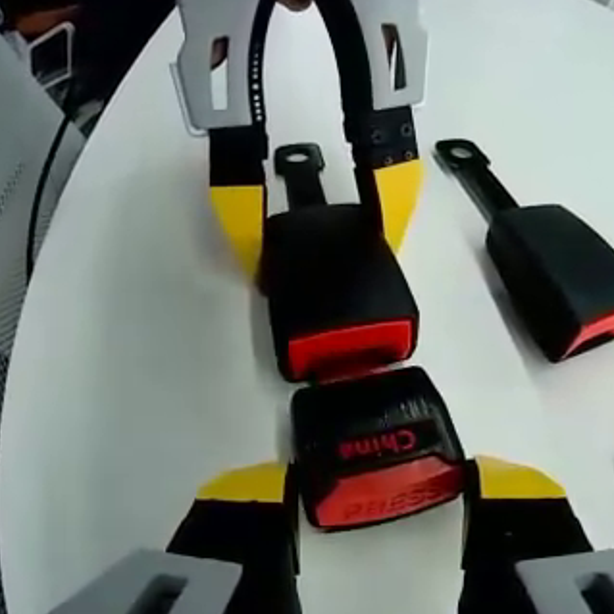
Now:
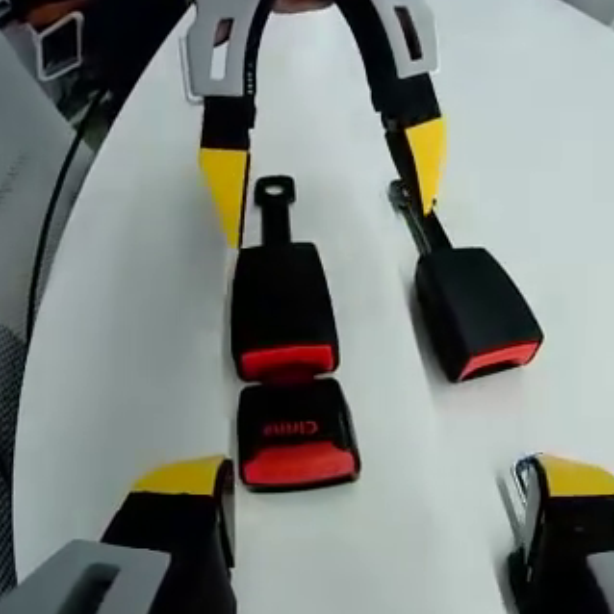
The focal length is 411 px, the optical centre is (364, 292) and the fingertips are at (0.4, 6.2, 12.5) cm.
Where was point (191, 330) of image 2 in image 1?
[207, 323]
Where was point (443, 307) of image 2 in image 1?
[536, 271]
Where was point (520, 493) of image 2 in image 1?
out of view
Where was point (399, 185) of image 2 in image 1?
[447, 146]
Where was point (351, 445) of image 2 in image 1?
[457, 451]
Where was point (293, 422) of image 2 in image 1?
[380, 436]
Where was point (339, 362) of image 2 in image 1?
[415, 343]
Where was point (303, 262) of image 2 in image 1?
[350, 227]
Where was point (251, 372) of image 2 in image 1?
[300, 361]
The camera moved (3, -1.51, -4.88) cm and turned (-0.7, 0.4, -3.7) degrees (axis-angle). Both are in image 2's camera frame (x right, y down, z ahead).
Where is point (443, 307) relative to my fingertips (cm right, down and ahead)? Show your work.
Match in image 1: (536, 271)
Lens distortion: too large to triangulate
Depth by eye ≈ 20.7 cm
Right of the camera = (x - centre x) × depth / focal length = (443 - 364) × 20.7 / 411 = 4.0 cm
Down from the camera = (y - centre y) × depth / focal length = (307 - 292) × 20.7 / 411 = 0.8 cm
From the fingertips = (right, down, depth) - fingertips = (4.0, 0.8, 20.7) - (0.4, 6.2, 12.5) = (3.6, -5.4, 8.2) cm
Between the fingers? no
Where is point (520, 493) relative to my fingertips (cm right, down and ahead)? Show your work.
Match in image 1: out of view, so can't triangulate
Depth by eye ≈ 17.7 cm
Right of the camera ≈ 7.8 cm
Down from the camera ≈ 10.1 cm
From the fingertips = (right, down, depth) - fingertips = (7.8, 10.1, 17.7) - (0.4, 6.2, 12.5) = (7.4, 3.9, 5.2) cm
Between the fingers? no
